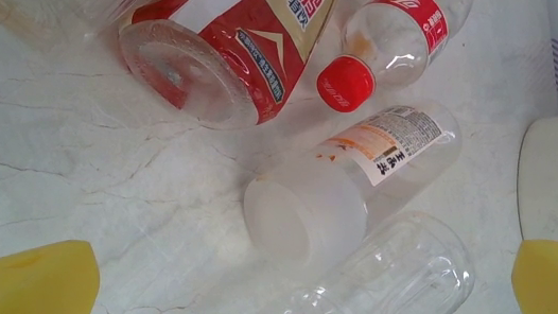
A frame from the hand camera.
Q: If they were matching objects, which would take up fewer pixels in this wrist-camera shot, the red-and-gold bottle at (256, 9) or the red-capped bottle at (398, 35)?
A: The red-capped bottle
Q: To make the red-capped bottle at (398, 35)'s bounding box enclose the red-and-gold bottle at (256, 9) as well, do you extend it on the left or right side?
A: Left
Q: Someone says the red-and-gold bottle at (256, 9) is farther from the camera than the red-capped bottle at (398, 35). Are they right?
A: No
Q: Cropping steadily from the right border, which object starts losing pixels first: the red-capped bottle at (398, 35) or the red-and-gold bottle at (256, 9)?
A: The red-capped bottle
